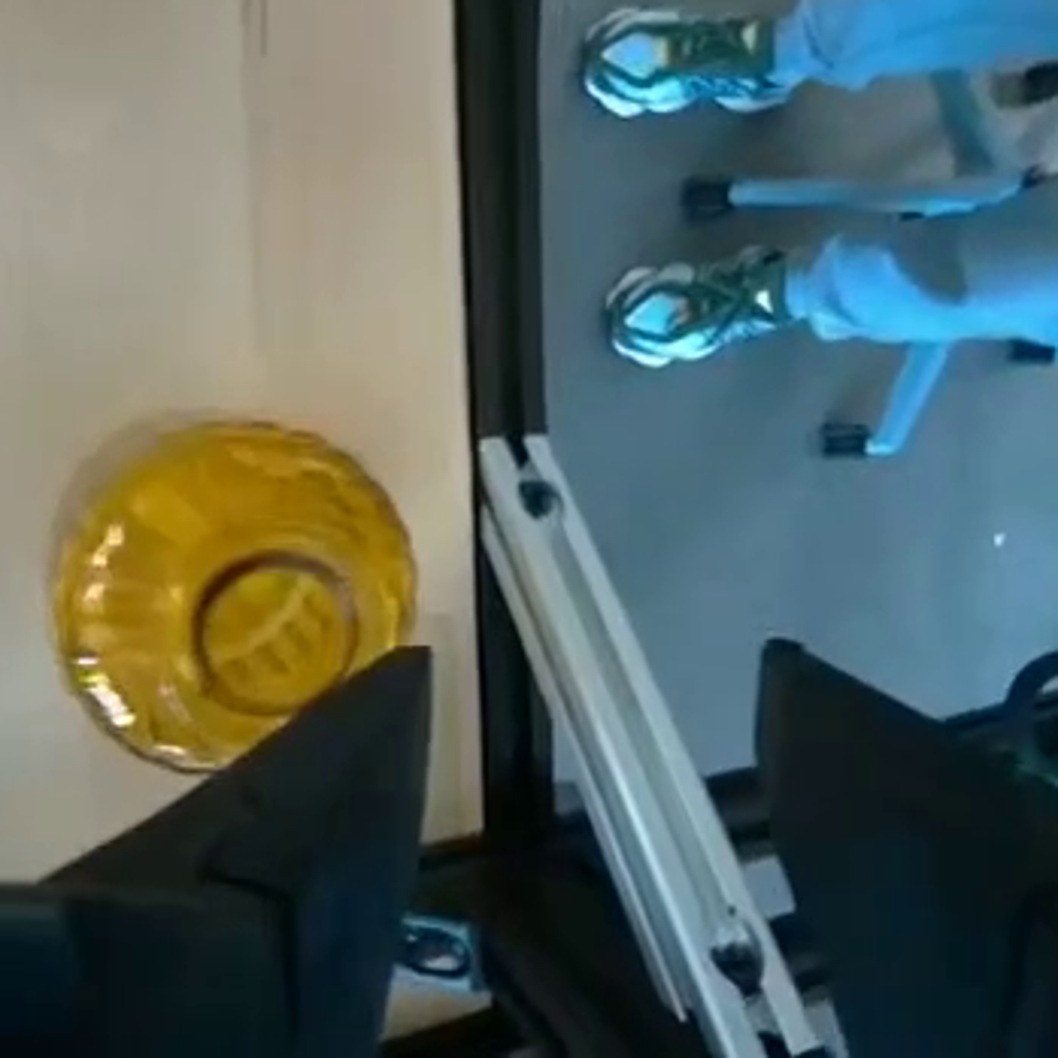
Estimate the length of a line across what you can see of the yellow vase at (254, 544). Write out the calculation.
Physical span ≈ 5.7 cm
Edge pixels: (65, 671), (365, 471)
Apparent span = √((365 − 65)² + (671 − 471)²) = 361 px
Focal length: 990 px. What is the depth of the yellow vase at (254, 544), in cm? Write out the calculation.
Depth = focal length × physical span ÷ apparent span = 990 × 5.7 ÷ 361 = 15.6 cm
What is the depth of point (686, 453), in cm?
128.7
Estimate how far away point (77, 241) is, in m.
0.21
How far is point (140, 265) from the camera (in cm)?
21.9
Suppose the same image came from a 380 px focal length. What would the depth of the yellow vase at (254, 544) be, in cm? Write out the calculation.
Depth = focal length × physical span ÷ apparent span = 380 × 5.7 ÷ 361 = 6.0 cm
